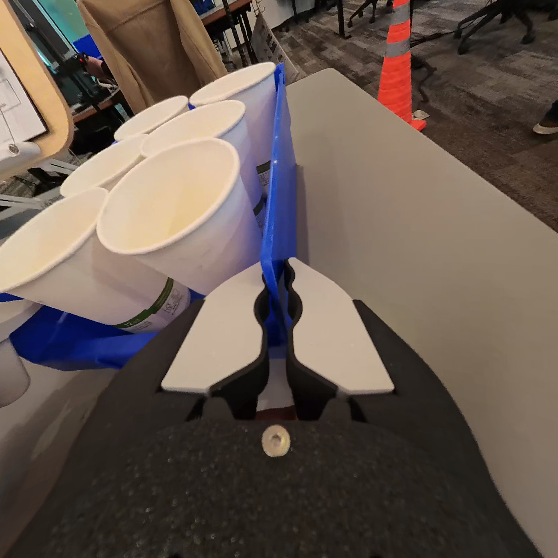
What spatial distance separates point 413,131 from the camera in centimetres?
28.4

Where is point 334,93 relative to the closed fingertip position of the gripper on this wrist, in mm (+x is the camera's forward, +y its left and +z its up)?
(276, -101, 323)

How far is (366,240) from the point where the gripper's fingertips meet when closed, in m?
0.11

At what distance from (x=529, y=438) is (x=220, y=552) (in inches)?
6.16

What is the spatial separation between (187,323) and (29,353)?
187mm

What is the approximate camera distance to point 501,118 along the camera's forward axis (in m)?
1.31

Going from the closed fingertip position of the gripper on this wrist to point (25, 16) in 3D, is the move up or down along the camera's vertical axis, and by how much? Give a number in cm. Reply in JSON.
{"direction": "up", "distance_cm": 133.2}

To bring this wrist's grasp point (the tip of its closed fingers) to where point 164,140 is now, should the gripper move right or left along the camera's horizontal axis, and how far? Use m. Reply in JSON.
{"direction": "left", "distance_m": 0.092}

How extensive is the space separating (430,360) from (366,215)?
0.462 ft

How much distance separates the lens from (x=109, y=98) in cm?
178.8

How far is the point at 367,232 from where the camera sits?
21.8 cm

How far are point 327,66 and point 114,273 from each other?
3.60m

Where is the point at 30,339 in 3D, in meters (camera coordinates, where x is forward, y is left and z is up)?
(0.179, 0.190, -0.046)

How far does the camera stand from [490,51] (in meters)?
1.75

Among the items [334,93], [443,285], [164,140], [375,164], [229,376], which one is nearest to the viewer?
[229,376]

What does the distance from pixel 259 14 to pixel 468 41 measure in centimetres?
176.2

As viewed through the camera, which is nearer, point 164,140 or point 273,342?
point 273,342

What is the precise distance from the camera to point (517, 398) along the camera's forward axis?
12.3 centimetres

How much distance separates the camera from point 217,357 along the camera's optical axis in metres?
0.07

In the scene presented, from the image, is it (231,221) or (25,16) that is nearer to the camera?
(231,221)

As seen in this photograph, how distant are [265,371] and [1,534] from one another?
0.832ft

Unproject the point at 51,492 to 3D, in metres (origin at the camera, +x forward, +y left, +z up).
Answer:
(0.045, 0.044, -0.041)

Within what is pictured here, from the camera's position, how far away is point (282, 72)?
0.22m

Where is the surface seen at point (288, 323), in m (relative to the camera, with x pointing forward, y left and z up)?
(0.134, -0.005, -0.025)

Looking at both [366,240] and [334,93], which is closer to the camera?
[366,240]

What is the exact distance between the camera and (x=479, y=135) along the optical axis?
129.4 cm

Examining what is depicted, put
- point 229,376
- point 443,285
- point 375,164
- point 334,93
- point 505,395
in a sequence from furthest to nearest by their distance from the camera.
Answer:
point 334,93 → point 375,164 → point 443,285 → point 505,395 → point 229,376
